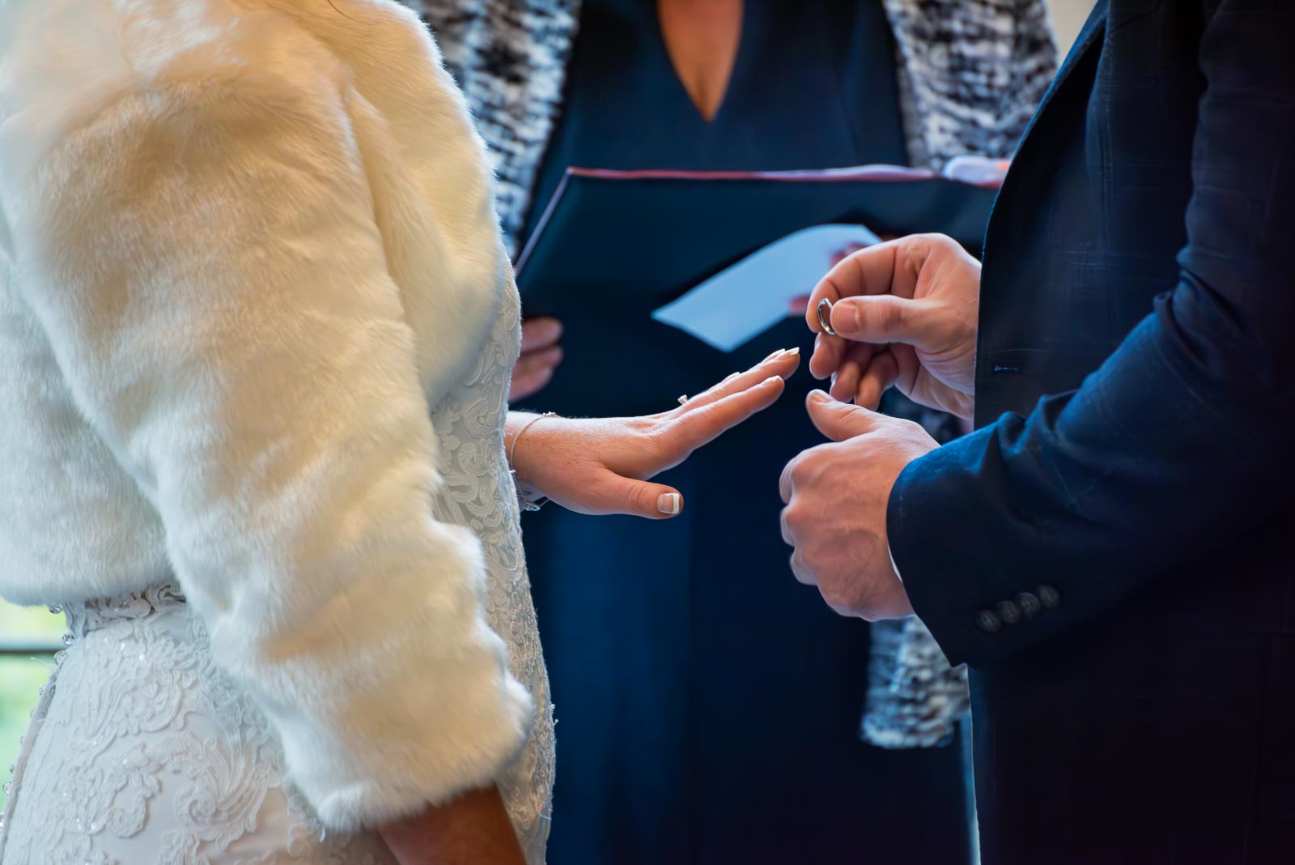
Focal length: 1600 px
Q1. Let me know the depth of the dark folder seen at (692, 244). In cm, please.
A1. 103.3 cm

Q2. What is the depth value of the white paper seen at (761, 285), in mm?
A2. 1088 mm

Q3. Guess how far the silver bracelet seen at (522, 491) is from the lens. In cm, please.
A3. 89.0 cm

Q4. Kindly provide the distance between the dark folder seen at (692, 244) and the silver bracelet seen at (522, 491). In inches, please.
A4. 9.1 in

